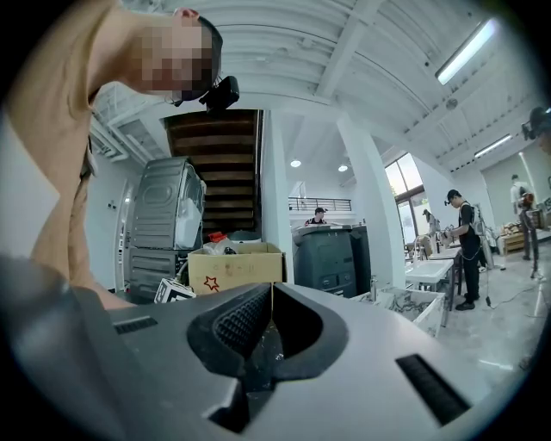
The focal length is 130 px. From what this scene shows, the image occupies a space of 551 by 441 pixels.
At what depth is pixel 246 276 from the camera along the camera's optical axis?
0.62 meters

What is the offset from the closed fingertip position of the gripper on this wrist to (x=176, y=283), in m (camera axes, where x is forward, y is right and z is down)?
(0.146, -0.235, 0.109)

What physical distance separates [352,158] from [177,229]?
179.9 cm

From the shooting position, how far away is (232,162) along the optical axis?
5.830ft

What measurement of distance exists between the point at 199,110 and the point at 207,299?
1.87 metres

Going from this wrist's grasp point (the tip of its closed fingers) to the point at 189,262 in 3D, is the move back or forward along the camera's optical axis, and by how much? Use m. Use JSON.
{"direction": "forward", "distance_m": 0.492}

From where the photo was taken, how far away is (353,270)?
1065 mm

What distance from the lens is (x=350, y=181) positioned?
5.38m

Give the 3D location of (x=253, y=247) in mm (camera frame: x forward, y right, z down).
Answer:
(1180, -198, 277)

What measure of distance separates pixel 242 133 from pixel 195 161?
2.653 feet

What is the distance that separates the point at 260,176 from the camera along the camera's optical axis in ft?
7.62

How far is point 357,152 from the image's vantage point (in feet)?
3.68

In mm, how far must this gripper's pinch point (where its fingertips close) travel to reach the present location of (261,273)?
584

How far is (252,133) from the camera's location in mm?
1618

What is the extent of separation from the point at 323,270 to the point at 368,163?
105.5 centimetres

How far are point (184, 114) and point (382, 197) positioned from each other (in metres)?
2.55

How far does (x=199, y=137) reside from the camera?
1.53 meters

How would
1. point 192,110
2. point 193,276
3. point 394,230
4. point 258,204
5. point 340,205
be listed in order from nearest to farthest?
point 193,276, point 394,230, point 192,110, point 258,204, point 340,205

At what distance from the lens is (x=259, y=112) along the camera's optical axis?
1.41 metres

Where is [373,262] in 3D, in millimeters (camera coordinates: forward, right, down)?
(983, 895, 404)

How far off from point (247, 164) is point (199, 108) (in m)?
0.99

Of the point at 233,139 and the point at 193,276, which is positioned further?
the point at 233,139

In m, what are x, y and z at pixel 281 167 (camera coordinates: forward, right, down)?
(1.061, 0.053, -0.429)

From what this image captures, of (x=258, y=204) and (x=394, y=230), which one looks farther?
(x=258, y=204)

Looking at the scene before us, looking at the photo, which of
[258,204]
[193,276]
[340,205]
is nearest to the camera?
[193,276]

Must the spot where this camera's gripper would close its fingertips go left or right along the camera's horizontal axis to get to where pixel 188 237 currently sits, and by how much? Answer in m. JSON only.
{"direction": "left", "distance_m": 0.741}
